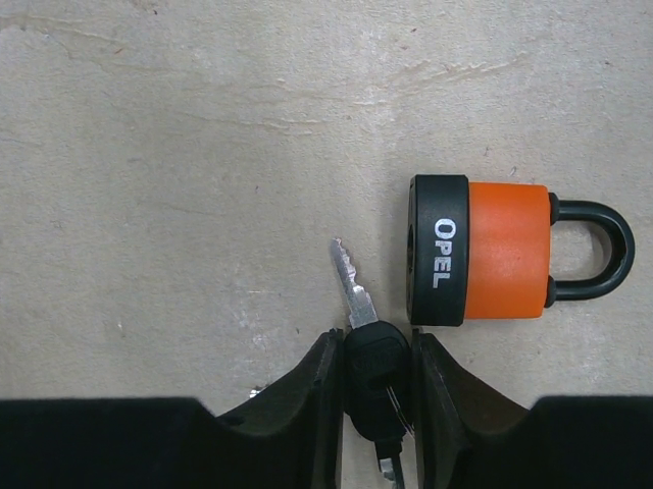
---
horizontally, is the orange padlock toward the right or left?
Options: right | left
right
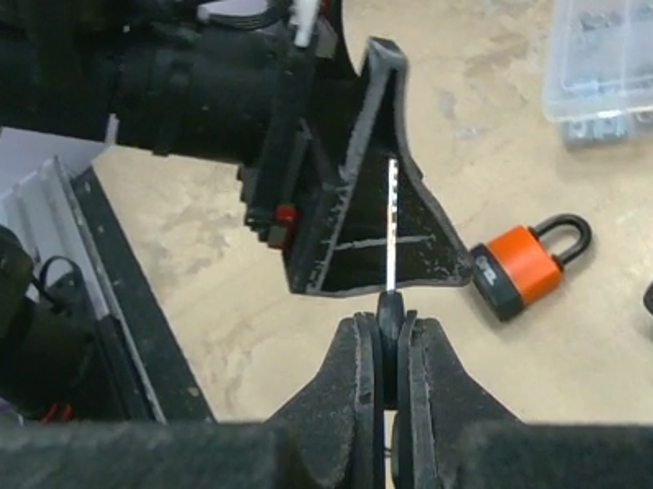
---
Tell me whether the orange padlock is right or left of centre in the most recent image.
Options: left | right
right
